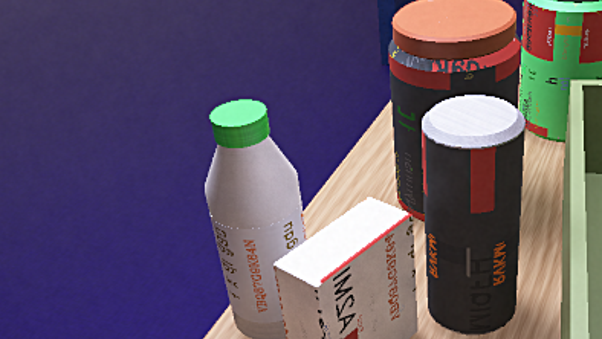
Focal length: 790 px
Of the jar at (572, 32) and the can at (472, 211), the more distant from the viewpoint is the jar.
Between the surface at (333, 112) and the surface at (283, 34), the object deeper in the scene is the surface at (283, 34).
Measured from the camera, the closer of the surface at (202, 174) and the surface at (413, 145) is the surface at (413, 145).
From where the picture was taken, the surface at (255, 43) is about 290.9cm away.
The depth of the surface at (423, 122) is 41.1cm.
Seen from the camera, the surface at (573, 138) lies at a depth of 48.9cm.
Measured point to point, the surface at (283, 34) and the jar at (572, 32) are 242.4cm apart.
